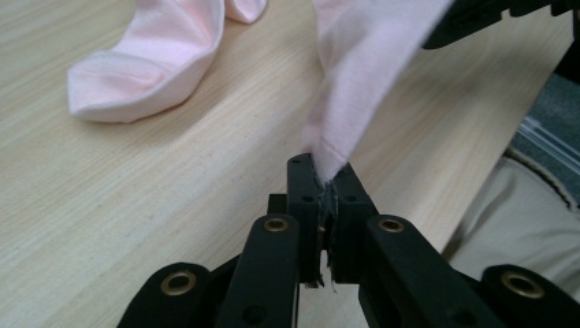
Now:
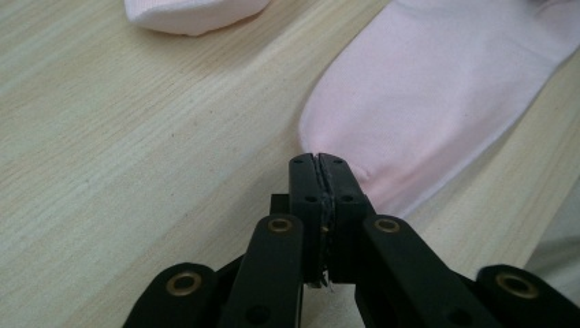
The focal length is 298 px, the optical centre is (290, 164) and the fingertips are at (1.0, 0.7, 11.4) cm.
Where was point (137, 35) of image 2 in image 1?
[79, 124]
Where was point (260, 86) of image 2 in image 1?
[179, 162]
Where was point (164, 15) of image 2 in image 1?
[98, 111]
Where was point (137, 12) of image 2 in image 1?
[77, 108]
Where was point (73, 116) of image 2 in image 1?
[14, 193]
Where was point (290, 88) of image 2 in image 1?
[204, 163]
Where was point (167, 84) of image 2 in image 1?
[100, 162]
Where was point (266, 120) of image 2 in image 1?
[181, 190]
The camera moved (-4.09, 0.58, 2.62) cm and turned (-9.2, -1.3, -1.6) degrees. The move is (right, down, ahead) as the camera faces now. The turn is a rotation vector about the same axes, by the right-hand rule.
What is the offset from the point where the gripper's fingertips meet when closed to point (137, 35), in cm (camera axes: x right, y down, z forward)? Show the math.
Same point in image 1: (79, 124)
Lens distortion: small
Corrected for the turn = (79, 124) rotated by (9.2, 1.3, 1.6) degrees = (83, 69)
Disparity in x = 83 - 137 = -54 px
Pixels from centre = 83 - 290 = -207 px
Depth = (focal length × move right - pixels from centre × move ahead) / disparity = (298 × (-4.09) - (-207) × 2.62) / (-54) = (-1218.82 - (-542.34)) / (-54) = -676.48 / (-54) = 12.5 cm
Right of the camera = (x - centre x) × depth / focal length = (137 - 290) × 12.5 / 298 = -6.4 cm
Down from the camera = (y - centre y) × depth / focal length = (35 - 164) × 12.5 / 298 = -5.4 cm
Offset = (right, down, depth) - fingertips = (-6.4, -5.4, 12.5) - (1.0, 0.7, 11.4) = (-7.4, -6.1, 1.1) cm
If I closed now, would that point be between the fingertips? no
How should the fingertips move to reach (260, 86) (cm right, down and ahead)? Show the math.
Same point in image 1: (179, 162)
Lens distortion: small
Corrected for the turn = (179, 162) rotated by (9.2, 1.3, 1.6) degrees = (186, 111)
Disparity in x = 186 - 260 = -74 px
Pixels from centre = 186 - 290 = -104 px
Depth = (focal length × move right - pixels from centre × move ahead) / disparity = (298 × (-4.09) - (-104) × 2.62) / (-74) = (-1218.82 - (-272.48)) / (-74) = -946.34 / (-74) = 12.8 cm
Right of the camera = (x - centre x) × depth / focal length = (260 - 290) × 12.8 / 298 = -1.3 cm
Down from the camera = (y - centre y) × depth / focal length = (86 - 164) × 12.8 / 298 = -3.4 cm
Offset = (right, down, depth) - fingertips = (-1.3, -3.4, 12.8) - (1.0, 0.7, 11.4) = (-2.3, -4.1, 1.4) cm
If I closed now, would that point be between the fingertips? no
